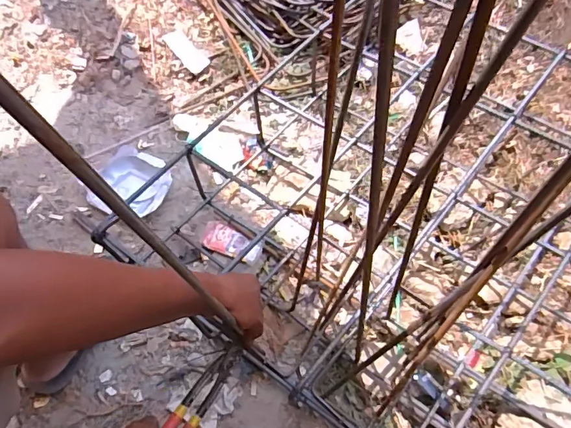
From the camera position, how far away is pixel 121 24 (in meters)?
1.123

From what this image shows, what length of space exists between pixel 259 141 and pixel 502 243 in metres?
0.665

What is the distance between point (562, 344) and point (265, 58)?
85.2 centimetres

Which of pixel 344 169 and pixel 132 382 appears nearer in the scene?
pixel 132 382

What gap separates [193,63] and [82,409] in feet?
2.577

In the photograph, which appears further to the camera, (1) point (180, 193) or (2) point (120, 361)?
(1) point (180, 193)

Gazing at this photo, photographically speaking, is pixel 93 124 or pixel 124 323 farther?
pixel 93 124

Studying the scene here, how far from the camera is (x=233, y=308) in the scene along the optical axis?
50.9 cm

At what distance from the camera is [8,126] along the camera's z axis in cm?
99.0

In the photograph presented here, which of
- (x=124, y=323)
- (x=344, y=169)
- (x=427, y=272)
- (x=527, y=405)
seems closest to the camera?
(x=124, y=323)

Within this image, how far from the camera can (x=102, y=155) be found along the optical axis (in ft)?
3.155

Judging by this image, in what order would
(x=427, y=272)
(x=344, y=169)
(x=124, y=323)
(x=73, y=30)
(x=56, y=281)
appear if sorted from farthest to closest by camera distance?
1. (x=73, y=30)
2. (x=344, y=169)
3. (x=427, y=272)
4. (x=124, y=323)
5. (x=56, y=281)

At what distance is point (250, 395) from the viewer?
77.0 centimetres

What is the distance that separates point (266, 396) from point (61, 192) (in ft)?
1.939

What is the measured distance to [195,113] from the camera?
1028 mm

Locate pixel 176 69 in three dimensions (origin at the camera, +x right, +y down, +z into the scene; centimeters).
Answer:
(-26.4, -35.3, 107.7)

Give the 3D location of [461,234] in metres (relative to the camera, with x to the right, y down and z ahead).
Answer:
(0.351, 0.041, 0.885)

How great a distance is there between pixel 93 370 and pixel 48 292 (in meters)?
0.493

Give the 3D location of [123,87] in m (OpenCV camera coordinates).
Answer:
(-0.382, -0.297, 1.044)

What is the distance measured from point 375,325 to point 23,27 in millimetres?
1100

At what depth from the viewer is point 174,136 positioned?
3.303 feet

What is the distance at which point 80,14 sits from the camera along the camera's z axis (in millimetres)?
1137

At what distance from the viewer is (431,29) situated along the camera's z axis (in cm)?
109.7
